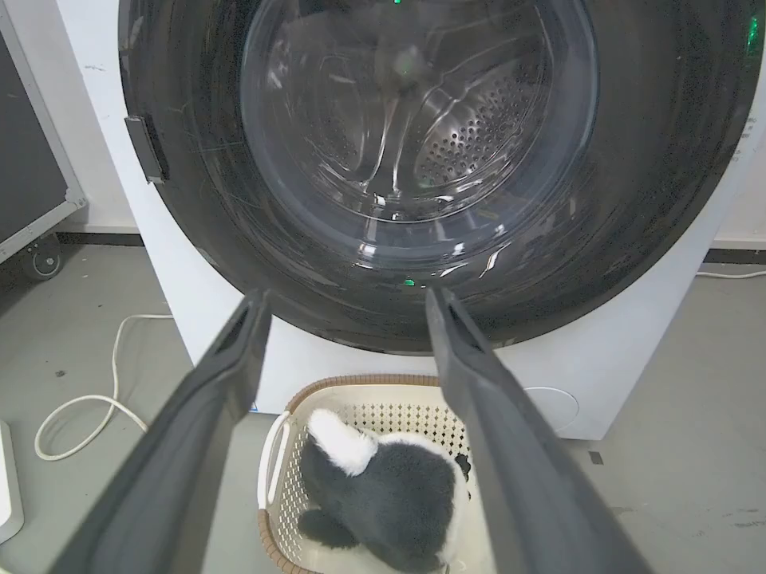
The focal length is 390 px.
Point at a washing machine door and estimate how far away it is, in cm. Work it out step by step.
Pixel: (650, 198)
Opposite edges: (155, 177), (720, 177)
Span in the image = 720 - 155 = 565 px
True span ~ 46.7 cm
Distance from the camera = focal length * true span / span in the image = 390 * 46.7 / 565 = 32.2 cm
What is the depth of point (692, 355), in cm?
70.7
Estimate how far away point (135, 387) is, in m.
0.721
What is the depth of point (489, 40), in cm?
32.1
